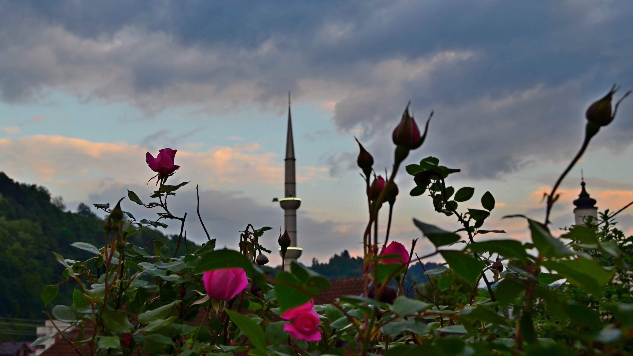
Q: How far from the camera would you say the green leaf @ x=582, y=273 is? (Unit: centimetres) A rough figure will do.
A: 70
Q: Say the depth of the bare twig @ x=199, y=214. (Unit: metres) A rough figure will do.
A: 0.79
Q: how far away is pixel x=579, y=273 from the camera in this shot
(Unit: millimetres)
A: 694
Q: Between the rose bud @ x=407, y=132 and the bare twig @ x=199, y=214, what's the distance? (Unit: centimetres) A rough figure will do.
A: 21
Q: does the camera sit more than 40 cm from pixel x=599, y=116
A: yes
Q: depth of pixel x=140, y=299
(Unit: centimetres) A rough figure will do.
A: 78
